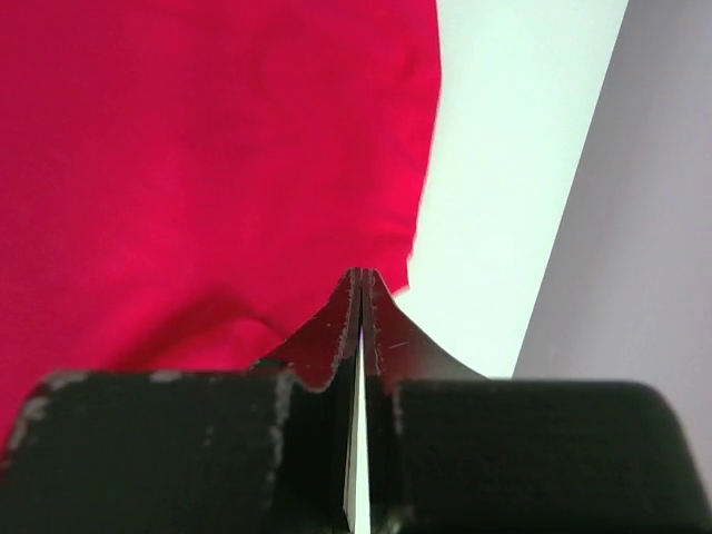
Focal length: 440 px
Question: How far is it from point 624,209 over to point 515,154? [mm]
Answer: That's roughly 106 millimeters.

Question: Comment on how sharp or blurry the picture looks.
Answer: The picture looks somewhat soft, with little fine detail visible.

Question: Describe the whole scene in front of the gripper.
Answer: A bright red, cloth-like item covers most of the left side of the view, lying on a plain white surface. A plain grey area lies beyond the white surface's slanted edge on the right. Two dark gripper fingers come in from the bottom, with their tips close together near the cloth's edge.

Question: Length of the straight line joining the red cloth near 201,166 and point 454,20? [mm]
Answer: About 175 millimeters apart.

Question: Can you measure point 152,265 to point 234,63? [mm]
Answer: Close to 108 millimeters.

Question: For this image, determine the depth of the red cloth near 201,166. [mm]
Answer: The depth is 218 millimeters.

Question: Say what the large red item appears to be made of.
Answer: It appears to be made of soft fabric.

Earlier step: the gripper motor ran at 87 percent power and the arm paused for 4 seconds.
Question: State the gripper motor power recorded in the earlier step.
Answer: The gripper motor ran at 87 percent power.

